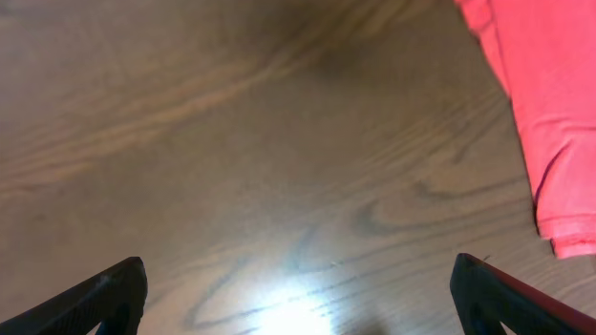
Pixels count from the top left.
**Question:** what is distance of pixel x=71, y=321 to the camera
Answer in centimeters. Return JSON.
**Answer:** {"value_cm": 6.6}

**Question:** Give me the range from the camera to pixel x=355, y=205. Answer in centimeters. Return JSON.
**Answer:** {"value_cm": 35.6}

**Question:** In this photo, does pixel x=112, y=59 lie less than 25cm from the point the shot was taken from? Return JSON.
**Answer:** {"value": false}

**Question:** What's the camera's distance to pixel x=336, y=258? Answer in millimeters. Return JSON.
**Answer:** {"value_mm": 354}

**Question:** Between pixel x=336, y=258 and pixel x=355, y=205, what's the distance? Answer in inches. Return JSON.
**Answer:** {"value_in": 2.5}

